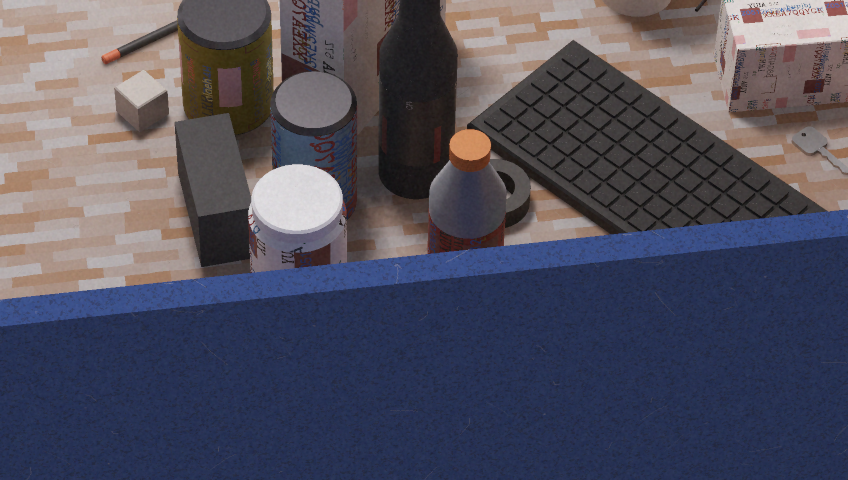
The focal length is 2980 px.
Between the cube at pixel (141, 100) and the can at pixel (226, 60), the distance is 0.10 m.
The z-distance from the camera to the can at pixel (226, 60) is 2.33 m.
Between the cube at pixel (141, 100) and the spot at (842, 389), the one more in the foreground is the spot at (842, 389).
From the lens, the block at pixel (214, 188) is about 2.29 m away.
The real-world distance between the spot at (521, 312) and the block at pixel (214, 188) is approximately 0.55 m.
